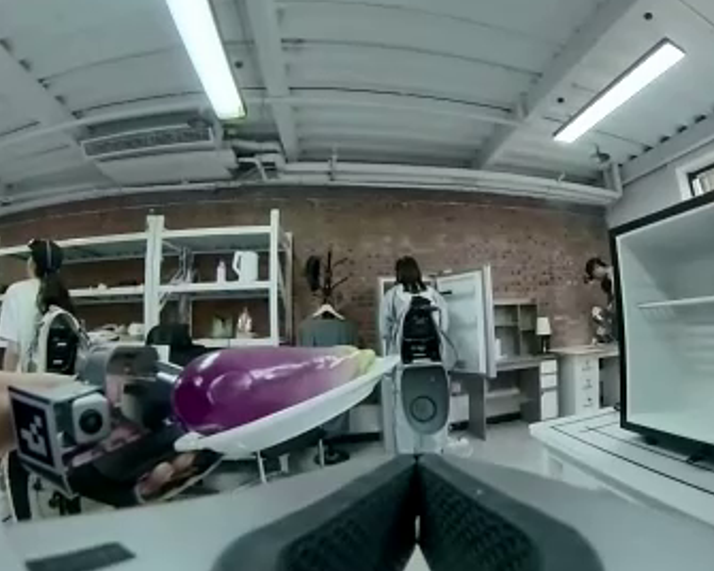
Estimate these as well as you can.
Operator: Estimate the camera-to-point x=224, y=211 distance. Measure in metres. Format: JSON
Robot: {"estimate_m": 3.17}
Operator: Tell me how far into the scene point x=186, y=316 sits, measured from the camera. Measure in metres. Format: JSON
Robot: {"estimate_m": 2.92}
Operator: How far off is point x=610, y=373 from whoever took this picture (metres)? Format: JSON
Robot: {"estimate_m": 2.74}
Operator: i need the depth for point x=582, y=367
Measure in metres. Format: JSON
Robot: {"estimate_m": 2.58}
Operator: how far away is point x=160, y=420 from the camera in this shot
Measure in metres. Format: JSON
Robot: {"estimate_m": 0.24}
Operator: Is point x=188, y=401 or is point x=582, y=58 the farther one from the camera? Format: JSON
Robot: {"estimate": "point x=582, y=58"}
